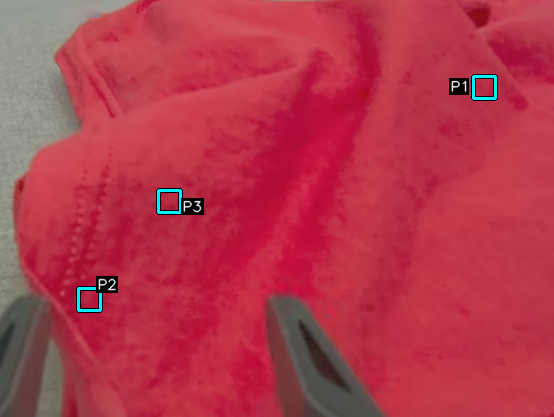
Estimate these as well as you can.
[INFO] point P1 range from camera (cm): 23
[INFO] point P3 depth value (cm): 14
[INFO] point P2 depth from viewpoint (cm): 13
